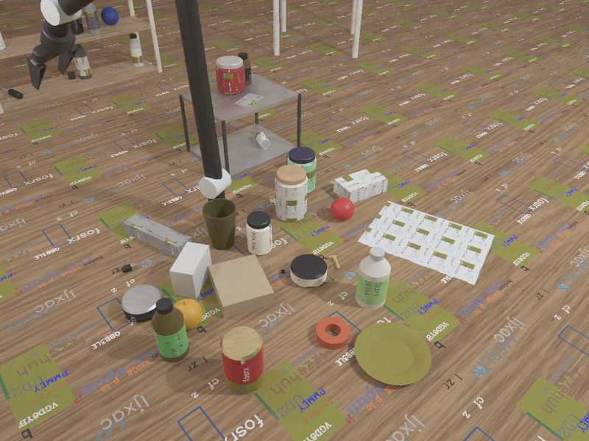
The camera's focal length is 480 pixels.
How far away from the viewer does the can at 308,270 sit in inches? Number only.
42.6
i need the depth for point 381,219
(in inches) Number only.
50.9
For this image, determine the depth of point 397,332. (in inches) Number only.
38.5
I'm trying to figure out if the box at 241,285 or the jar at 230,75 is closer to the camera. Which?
box
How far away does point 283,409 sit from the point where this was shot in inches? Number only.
33.5
